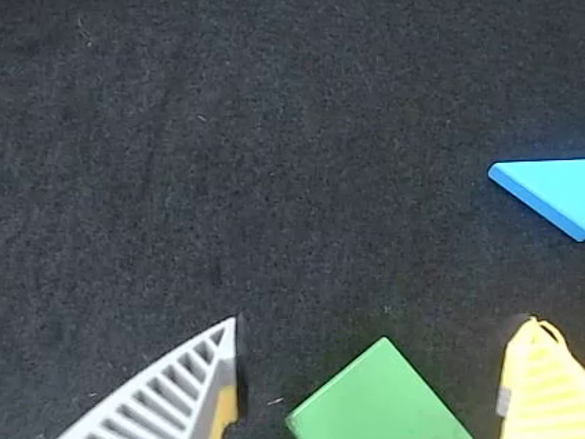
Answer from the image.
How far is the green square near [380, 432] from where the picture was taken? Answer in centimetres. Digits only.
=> 16.0
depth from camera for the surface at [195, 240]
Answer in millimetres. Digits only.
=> 189
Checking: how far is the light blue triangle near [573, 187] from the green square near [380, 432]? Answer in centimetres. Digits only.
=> 9.3
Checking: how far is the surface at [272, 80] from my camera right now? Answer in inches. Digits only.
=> 8.4
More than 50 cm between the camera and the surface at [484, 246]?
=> No.
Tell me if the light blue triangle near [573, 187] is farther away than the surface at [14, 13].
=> No.
